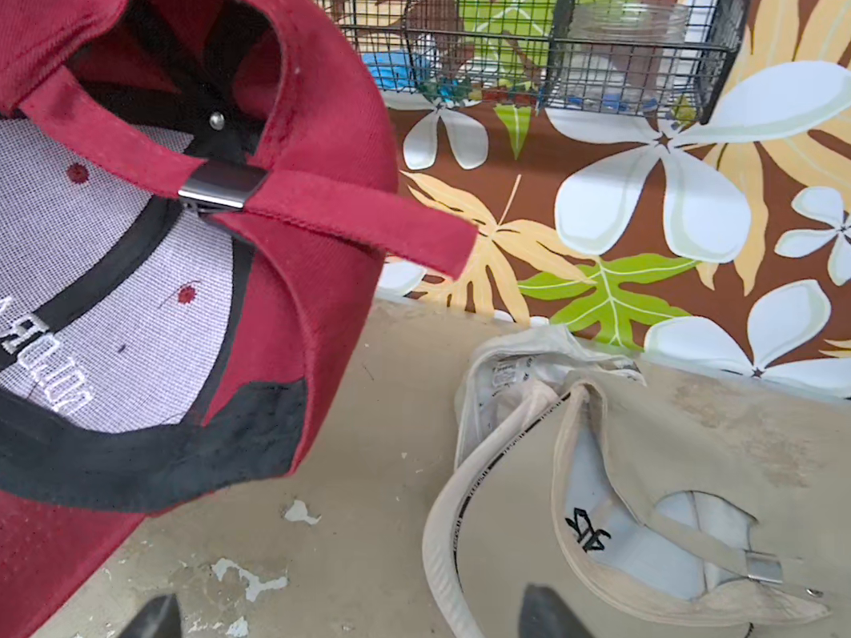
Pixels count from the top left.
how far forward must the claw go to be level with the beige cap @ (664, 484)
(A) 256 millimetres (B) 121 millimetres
A
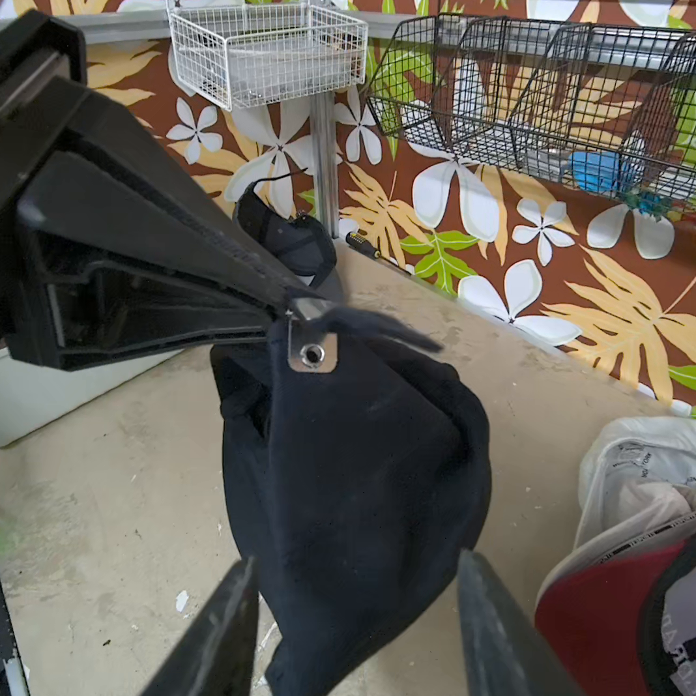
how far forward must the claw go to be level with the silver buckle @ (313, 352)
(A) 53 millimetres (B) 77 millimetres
A
